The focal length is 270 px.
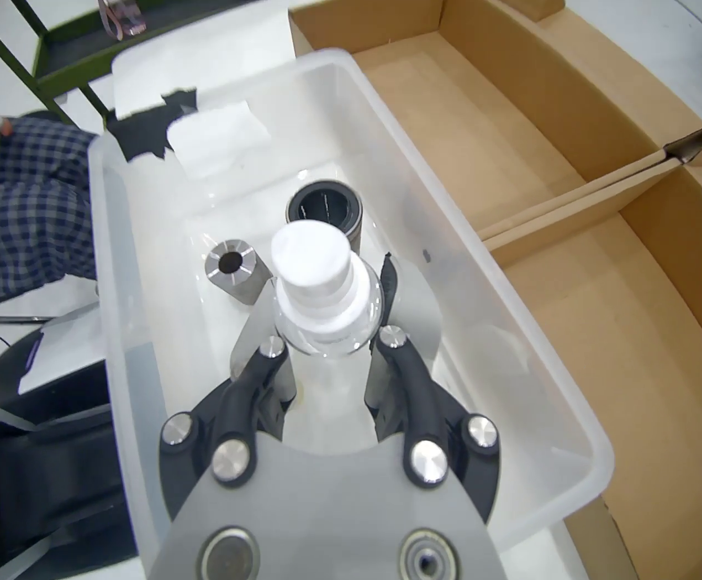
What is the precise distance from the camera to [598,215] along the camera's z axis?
0.213m

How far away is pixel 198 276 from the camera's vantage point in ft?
0.773

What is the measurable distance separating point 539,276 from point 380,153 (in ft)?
0.568

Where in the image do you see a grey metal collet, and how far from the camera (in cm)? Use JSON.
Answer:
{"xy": [232, 266], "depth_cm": 19.2}

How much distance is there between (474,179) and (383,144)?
0.133 m

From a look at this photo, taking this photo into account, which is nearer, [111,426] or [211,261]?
[211,261]

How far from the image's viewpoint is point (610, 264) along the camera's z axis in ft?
0.756

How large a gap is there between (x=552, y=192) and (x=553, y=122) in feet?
0.261

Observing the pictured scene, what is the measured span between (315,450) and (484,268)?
6.85 inches

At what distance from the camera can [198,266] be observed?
9.39 inches

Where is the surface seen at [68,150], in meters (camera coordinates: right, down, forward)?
(-0.491, -0.241, 0.392)

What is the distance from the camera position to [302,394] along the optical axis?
209 millimetres

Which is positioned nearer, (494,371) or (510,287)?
(510,287)

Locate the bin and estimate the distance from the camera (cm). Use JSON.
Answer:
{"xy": [466, 231], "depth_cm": 13.7}

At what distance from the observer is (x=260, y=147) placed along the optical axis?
0.222 meters

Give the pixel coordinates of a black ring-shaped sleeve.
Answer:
(323, 204)

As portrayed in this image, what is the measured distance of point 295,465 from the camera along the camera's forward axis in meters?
0.058

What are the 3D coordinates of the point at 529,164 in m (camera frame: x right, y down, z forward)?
(0.184, -0.129, 0.264)

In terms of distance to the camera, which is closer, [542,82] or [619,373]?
[619,373]

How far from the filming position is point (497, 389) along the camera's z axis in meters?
0.166
